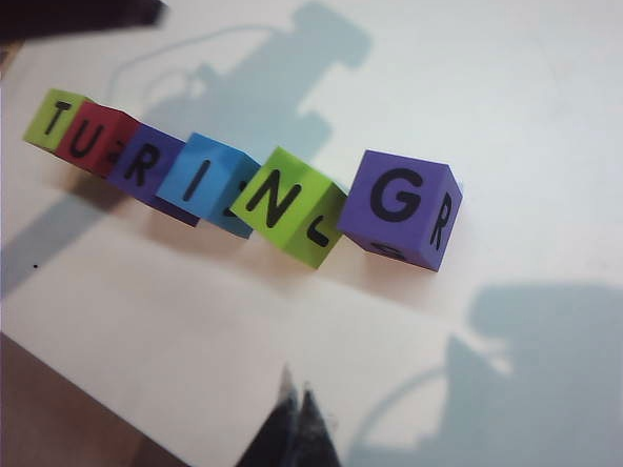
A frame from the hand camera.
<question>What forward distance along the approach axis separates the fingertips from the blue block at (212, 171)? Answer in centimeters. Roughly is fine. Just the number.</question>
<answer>22</answer>
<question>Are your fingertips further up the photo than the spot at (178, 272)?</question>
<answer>No</answer>
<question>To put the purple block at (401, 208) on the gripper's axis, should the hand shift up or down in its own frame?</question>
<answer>down</answer>
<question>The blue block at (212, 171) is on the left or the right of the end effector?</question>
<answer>left</answer>
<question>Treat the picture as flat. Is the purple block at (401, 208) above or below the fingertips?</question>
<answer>Above</answer>
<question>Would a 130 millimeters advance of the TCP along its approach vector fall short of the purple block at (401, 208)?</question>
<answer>Yes</answer>
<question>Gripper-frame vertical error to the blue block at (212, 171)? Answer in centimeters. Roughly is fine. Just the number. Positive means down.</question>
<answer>6</answer>
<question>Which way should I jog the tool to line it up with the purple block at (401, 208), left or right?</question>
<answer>right</answer>
